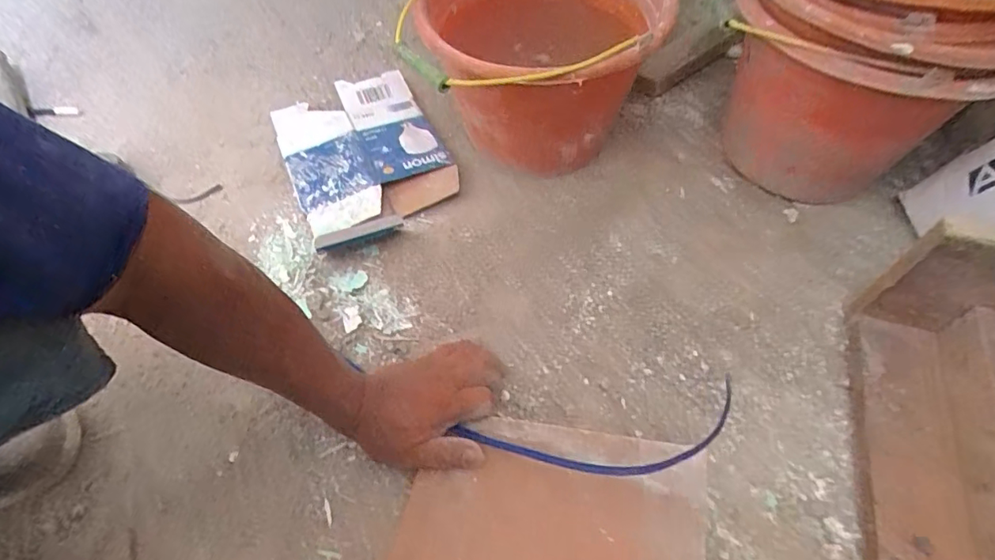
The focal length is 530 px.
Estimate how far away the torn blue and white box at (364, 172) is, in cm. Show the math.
Opposite edges: (294, 195), (441, 139)
True span ~ 20.7 cm
Span in the image = sqrt((441 - 294)**2 + (195 - 139)**2) = 157 px
Depth = focal length * true span / span in the image = 530 * 20.7 / 157 = 69.9 cm
